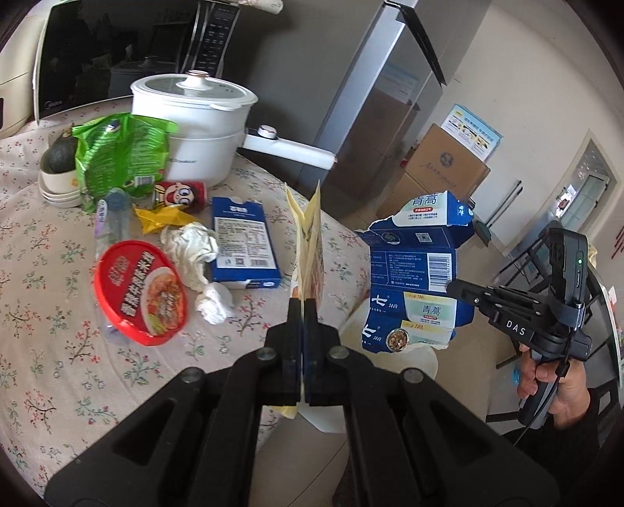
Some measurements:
> So how far is the crumpled tissue @ (195,250) from the cooking pot @ (191,121) (centimetres)?
18.6 cm
> how far between the snack bag @ (121,156) and the spot @ (140,293)
Give it in centimetres.
19.6 cm
> Which one is closer up, the crumpled tissue @ (195,250) or the spot @ (140,293)?
The spot @ (140,293)
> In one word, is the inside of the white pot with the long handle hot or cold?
Unknown
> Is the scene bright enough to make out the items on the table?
Yes, the lighting is bright enough to see the tabletop items clearly.
> Who's closer to the camera, the cooking pot @ (191,121) or the snack bag @ (121,156)?
The snack bag
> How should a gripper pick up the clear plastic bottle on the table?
Grip it gently around its body so that the thin plastic isn't crushed.
